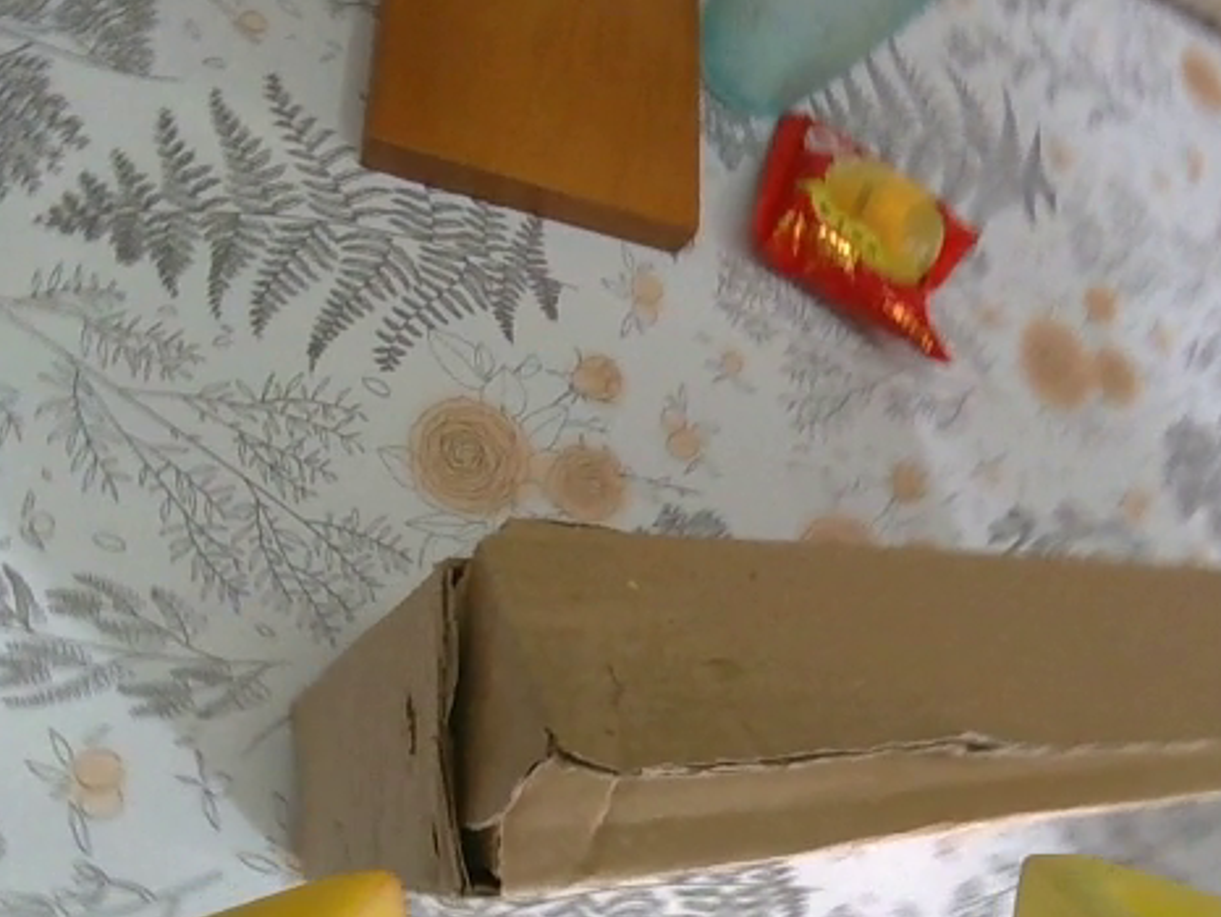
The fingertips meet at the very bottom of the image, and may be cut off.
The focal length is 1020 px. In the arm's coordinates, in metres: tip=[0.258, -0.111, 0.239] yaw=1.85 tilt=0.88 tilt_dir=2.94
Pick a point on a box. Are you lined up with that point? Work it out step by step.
Box: pixel (588, 708)
Where the gripper would land if lowered vertically: (504, 896)
Offset right in the image: about 0.005 m
Offset up in the image: about 0.025 m
Image right, in the arm's axes = (cos(yaw), sin(yaw)) = (cos(1.85), sin(1.85)) = (-0.276, 0.961)
Image up, in the arm's axes = (-sin(yaw), cos(yaw)) = (-0.961, -0.276)
Move = offset right * image right + offset up * image up = 0.005 * (-0.276, 0.961) + 0.025 * (-0.961, -0.276) = (-0.025, -0.002) m
Goal = tip + move = (0.258, -0.111) + (-0.025, -0.002) = (0.233, -0.113) m
Length of the move = sqrt((-0.025)^2 + (-0.002)^2) = 0.025 m
Lined up (within 0.02 m)? 0.025 >= 0.02, so no
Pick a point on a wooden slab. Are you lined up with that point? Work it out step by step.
Wooden slab: pixel (535, 87)
Where the gripper would land if lowered vertically: (504, 896)
Offset right in the image: about 0.045 m
Offset up in the image: about 0.264 m
Image right, in the arm's axes = (cos(yaw), sin(yaw)) = (cos(1.85), sin(1.85)) = (-0.276, 0.961)
Image up, in the arm's axes = (-sin(yaw), cos(yaw)) = (-0.961, -0.276)
Move = offset right * image right + offset up * image up = 0.045 * (-0.276, 0.961) + 0.264 * (-0.961, -0.276) = (-0.266, -0.030) m
Goal = tip + move = (0.258, -0.111) + (-0.266, -0.030) = (-0.008, -0.141) m
Length of the move = sqrt((-0.266)^2 + (-0.030)^2) = 0.268 m
Lined up (within 0.02 m)? 0.268 >= 0.02, so no
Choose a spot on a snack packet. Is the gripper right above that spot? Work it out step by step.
Snack packet: pixel (845, 224)
Where the gripper would land if lowered vertically: (504, 896)
Offset right in the image: about 0.170 m
Offset up in the image: about 0.241 m
Image right, in the arm's axes = (cos(yaw), sin(yaw)) = (cos(1.85), sin(1.85)) = (-0.276, 0.961)
Image up, in the arm's axes = (-sin(yaw), cos(yaw)) = (-0.961, -0.276)
Move = offset right * image right + offset up * image up = 0.170 * (-0.276, 0.961) + 0.241 * (-0.961, -0.276) = (-0.279, 0.097) m
Goal = tip + move = (0.258, -0.111) + (-0.279, 0.097) = (-0.021, -0.014) m
Length of the move = sqrt((-0.279)^2 + 0.097^2) = 0.295 m
Lined up (within 0.02 m)? 0.295 >= 0.02, so no
